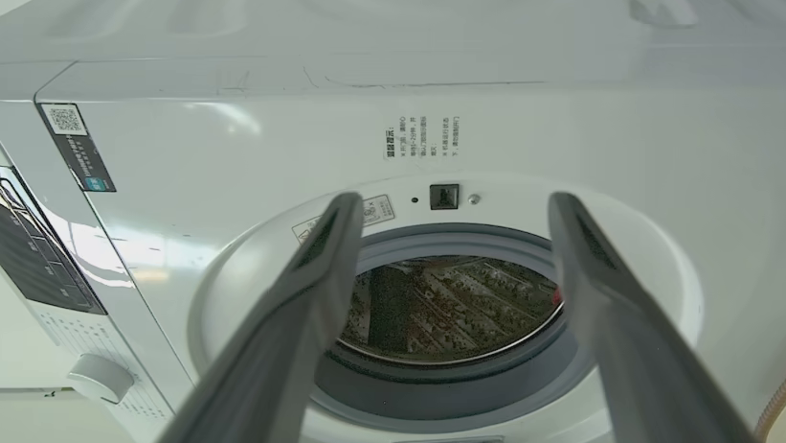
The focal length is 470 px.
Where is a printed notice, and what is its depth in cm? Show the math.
Position in the image: (419, 135)
Endpoints: (384, 137), (460, 137)
Apparent size = 460 - 384 = 76 px
Physical size: about 4.9 cm
Depth = focal length * physical size / apparent size = 470 * 4.9 / 76 = 30.3 cm
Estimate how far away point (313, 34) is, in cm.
34.9
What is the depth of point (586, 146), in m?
0.315
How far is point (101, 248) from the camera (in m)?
0.343
